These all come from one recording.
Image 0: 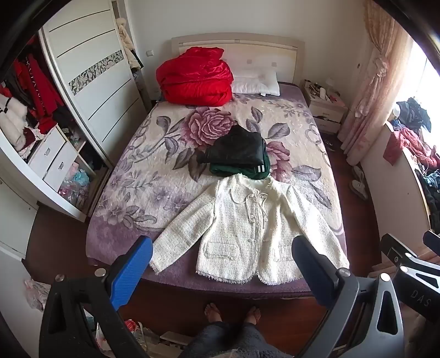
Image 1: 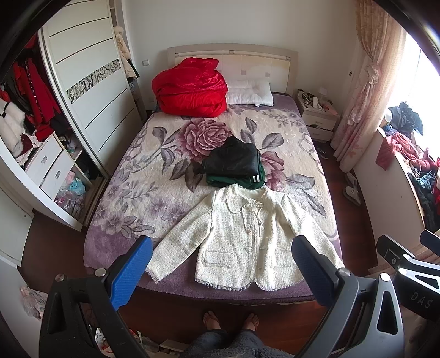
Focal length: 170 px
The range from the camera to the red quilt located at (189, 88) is 1.24 m.
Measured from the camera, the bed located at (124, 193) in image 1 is 0.96 m away.
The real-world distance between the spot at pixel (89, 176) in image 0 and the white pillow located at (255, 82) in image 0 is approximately 2.10 m.
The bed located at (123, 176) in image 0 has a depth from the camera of 0.98 m.
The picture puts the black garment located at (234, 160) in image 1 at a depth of 0.93 m.
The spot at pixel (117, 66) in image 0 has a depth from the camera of 1.28 m.
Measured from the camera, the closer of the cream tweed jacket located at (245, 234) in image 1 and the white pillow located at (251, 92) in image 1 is the cream tweed jacket.
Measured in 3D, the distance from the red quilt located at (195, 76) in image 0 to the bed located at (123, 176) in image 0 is 0.98 m.
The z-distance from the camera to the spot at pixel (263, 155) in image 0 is 0.93 m.
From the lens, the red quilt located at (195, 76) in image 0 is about 1.18 m away.
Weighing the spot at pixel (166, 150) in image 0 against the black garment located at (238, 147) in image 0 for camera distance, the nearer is the black garment located at (238, 147) in image 0.
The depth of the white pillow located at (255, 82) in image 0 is 1.46 m.
